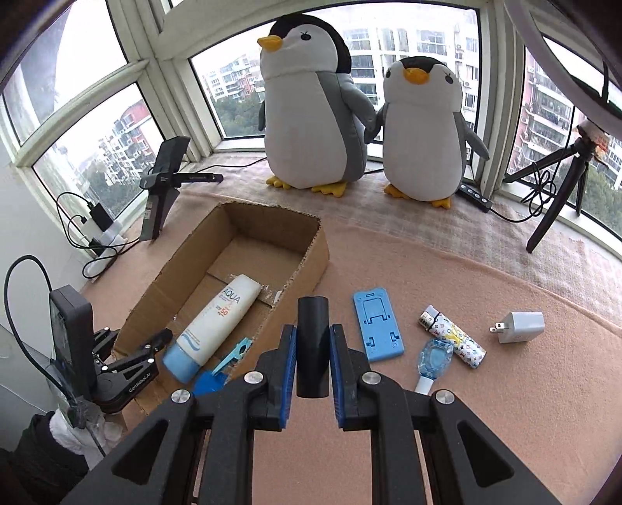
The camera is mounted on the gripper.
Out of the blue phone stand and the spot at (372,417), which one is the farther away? blue phone stand
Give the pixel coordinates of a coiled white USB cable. no coiled white USB cable visible
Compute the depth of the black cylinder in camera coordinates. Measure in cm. 11.3
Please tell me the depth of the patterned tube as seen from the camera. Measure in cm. 19.6
